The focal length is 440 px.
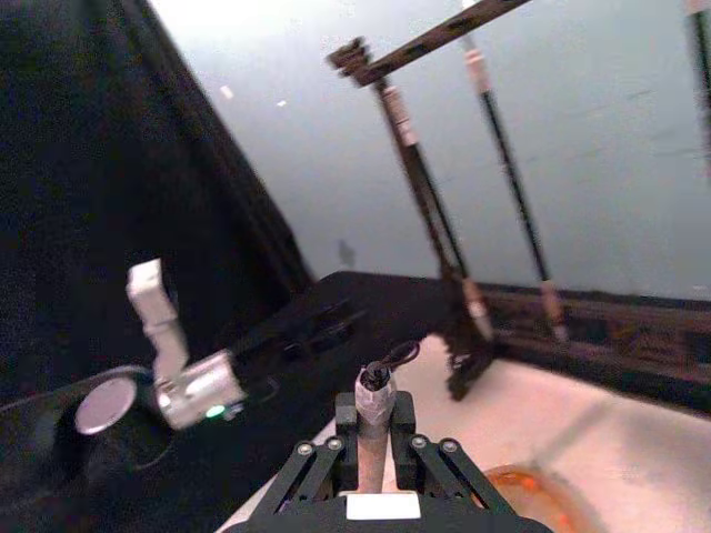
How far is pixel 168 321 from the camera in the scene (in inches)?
14.62

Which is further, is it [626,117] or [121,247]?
[121,247]

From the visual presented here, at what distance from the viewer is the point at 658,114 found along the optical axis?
384mm

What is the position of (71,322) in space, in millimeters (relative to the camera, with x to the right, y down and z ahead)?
(-542, 107, 835)

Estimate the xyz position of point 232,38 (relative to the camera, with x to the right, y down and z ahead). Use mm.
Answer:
(-220, -419, 794)

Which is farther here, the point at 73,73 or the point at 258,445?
the point at 73,73

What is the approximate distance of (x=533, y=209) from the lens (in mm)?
536

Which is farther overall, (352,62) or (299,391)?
(299,391)

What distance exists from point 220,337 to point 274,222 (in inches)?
11.86

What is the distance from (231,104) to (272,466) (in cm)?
74.2

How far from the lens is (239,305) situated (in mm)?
1036

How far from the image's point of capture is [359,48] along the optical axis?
37.4cm

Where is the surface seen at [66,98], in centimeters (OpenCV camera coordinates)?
(-55.5, -32.7, 83.8)

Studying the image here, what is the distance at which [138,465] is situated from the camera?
0.440 meters

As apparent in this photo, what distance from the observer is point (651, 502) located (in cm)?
30.2

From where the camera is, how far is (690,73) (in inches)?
13.87

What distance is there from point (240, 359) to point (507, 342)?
0.899 ft

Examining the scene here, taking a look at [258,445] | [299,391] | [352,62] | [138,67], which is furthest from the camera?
[138,67]

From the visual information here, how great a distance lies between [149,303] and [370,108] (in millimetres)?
435

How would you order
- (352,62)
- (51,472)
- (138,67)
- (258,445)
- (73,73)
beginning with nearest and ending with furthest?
(352,62) → (51,472) → (258,445) → (73,73) → (138,67)

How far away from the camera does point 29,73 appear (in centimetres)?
80.5

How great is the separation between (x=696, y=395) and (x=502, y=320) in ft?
0.528

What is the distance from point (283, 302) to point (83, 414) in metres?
0.696
